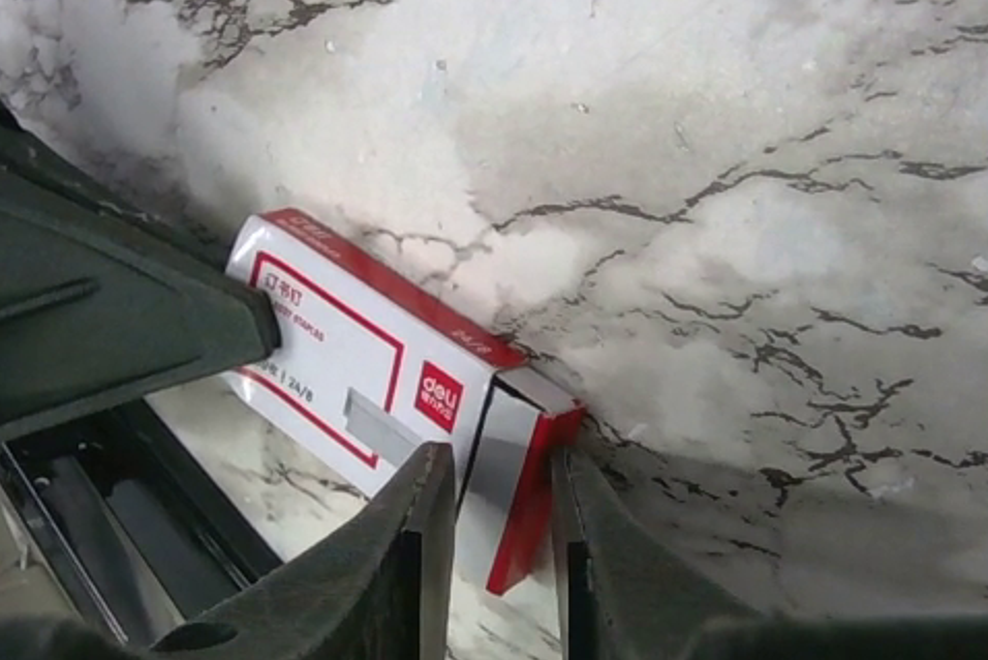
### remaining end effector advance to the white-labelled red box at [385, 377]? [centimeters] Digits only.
2.1

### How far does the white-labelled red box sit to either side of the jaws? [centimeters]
left 2.3

